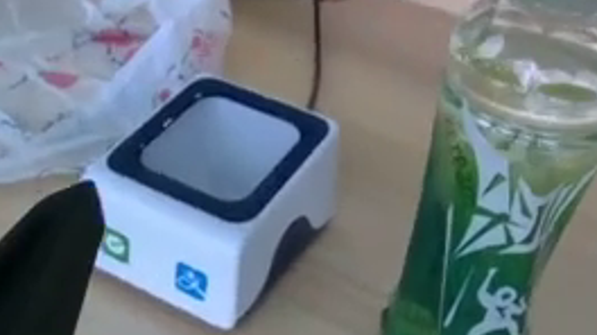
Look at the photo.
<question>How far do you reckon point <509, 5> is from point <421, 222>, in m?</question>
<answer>About 0.092 m.</answer>
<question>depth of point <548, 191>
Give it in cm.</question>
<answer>Depth: 25.3 cm.</answer>
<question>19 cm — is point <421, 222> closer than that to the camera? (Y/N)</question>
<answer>N</answer>
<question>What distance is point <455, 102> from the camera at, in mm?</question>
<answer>Somewhere near 252 mm.</answer>
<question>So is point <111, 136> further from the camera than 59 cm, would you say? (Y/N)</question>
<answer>N</answer>
